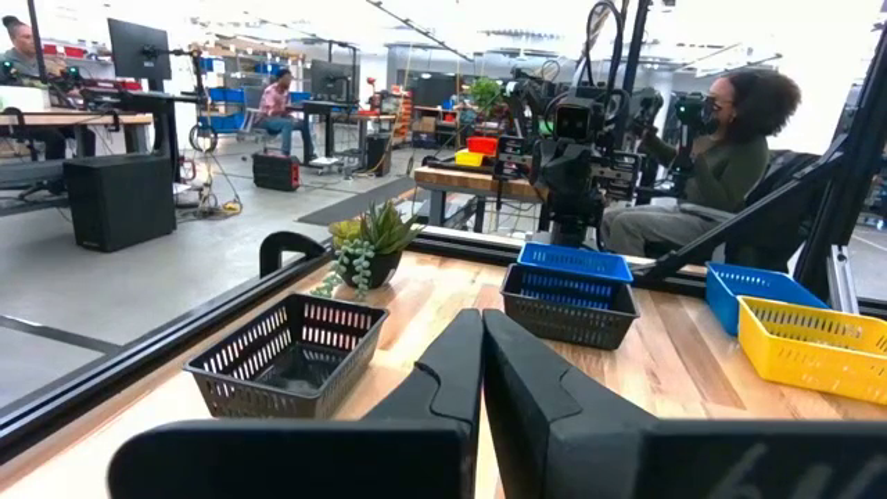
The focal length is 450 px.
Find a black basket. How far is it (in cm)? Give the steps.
Location: (571, 307)
Endpoints: (503, 295), (634, 319)
Size in the image = √((634 − 503)² + (319 − 295)²) = 133 px
Physical size ≈ 14.3 cm
Distance = focal length × physical size / size in the image = 450 × 14.3 / 133 = 48.4 cm
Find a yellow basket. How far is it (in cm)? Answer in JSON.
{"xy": [814, 348], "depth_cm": 44.7}
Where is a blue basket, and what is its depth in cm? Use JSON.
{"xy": [746, 283], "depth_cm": 65.6}
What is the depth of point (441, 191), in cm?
185.1
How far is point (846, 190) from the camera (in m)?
0.619
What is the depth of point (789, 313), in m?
0.539
